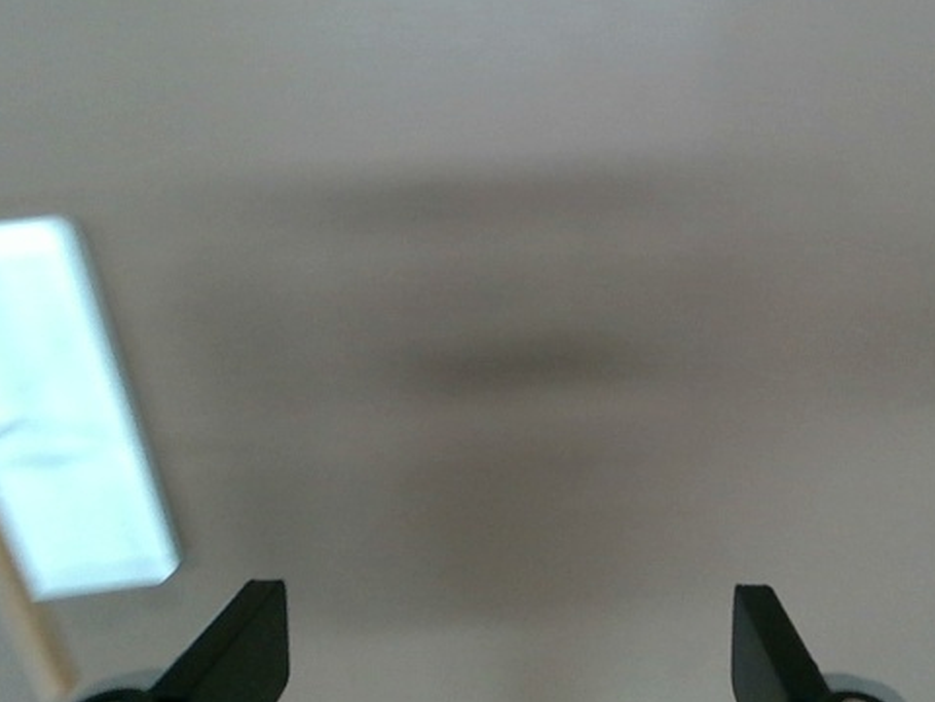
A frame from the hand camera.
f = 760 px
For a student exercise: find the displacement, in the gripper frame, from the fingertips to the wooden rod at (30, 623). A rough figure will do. The move is 25 centimetres to the left, 11 centimetres down and 20 centimetres forward.
